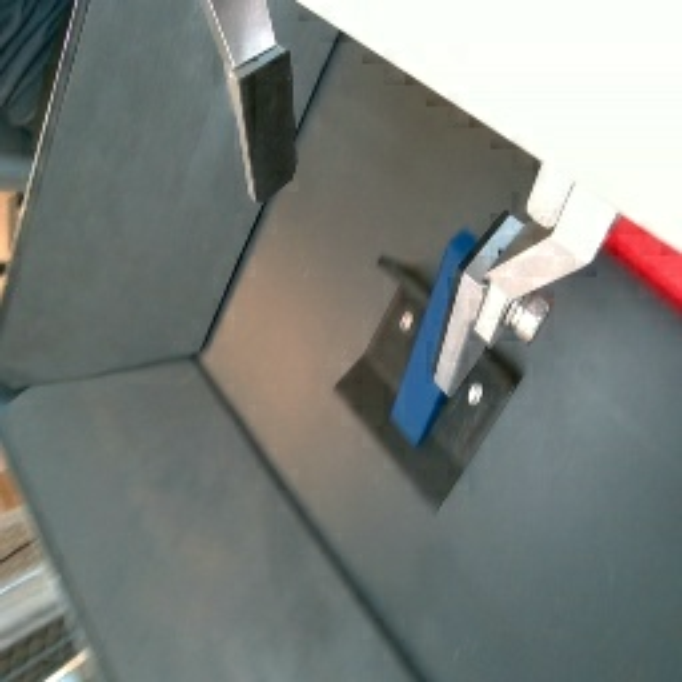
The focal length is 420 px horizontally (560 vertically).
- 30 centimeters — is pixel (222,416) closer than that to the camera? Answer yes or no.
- No
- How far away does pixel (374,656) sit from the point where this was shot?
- 38.7 centimeters
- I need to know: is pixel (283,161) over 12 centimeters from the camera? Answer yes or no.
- Yes
